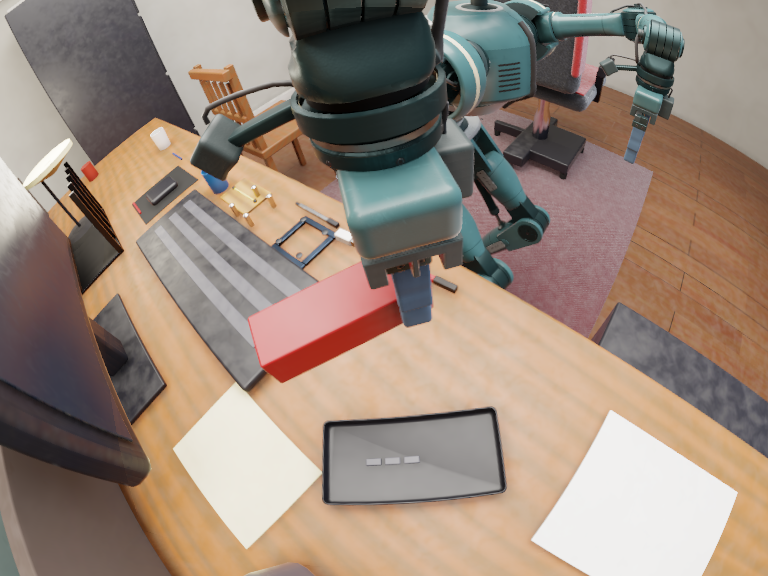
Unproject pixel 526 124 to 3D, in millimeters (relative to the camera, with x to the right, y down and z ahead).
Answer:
(1006, -1154, 2208)

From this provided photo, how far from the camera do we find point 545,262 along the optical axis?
5.081 ft

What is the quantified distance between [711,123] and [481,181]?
9.457 ft

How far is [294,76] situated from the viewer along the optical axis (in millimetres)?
119

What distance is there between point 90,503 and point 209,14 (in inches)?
122.69

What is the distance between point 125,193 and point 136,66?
995mm

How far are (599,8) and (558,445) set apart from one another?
11.146 feet

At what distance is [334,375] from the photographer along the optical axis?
621mm

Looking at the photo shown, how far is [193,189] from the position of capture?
1057mm

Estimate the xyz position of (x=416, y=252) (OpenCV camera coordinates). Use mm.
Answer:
(14, -15, 155)

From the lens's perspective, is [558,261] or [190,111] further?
[190,111]

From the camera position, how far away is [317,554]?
1.462 feet

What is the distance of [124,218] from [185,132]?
0.559 m

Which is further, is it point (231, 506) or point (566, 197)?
point (566, 197)

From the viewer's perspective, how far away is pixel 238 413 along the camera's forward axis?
23.53 inches

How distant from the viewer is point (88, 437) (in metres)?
0.299

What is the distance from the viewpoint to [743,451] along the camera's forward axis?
0.375 m

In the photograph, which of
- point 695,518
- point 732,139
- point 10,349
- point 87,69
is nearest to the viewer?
point 10,349

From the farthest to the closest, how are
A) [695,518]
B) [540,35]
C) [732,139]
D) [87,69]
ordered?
1. [732,139]
2. [87,69]
3. [540,35]
4. [695,518]

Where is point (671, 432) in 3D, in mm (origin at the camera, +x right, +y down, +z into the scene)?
(501, 252, 446)

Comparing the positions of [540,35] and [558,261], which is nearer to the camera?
[540,35]

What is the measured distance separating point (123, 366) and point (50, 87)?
5.781ft

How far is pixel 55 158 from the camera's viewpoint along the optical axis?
823mm
